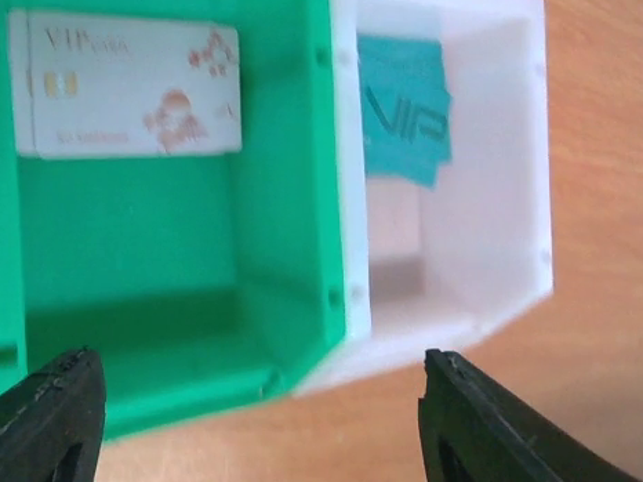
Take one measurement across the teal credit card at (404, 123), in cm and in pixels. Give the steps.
True size ≈ 7.1 cm
Endpoints: (403, 39), (406, 179)
Size in the image = √((406 − 403)² + (179 − 39)²) = 140 px
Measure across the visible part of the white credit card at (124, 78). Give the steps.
True size ≈ 5.5 cm
Endpoints: (124, 18), (124, 156)
Size in the image = 156 − 18 = 138 px
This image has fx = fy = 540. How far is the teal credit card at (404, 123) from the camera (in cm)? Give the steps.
Distance = focal length × true size / size in the image = 540 × 7.1 / 140 = 27.4 cm
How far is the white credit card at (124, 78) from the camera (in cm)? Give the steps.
Distance = focal length × true size / size in the image = 540 × 5.5 / 138 = 21.5 cm
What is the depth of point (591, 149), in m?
0.395
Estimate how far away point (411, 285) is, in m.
0.317
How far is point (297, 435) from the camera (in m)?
0.287
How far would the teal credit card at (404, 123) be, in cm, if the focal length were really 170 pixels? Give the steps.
Distance = focal length × true size / size in the image = 170 × 7.1 / 140 = 8.6 cm
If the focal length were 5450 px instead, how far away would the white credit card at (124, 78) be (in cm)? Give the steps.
Distance = focal length × true size / size in the image = 5450 × 5.5 / 138 = 217.2 cm
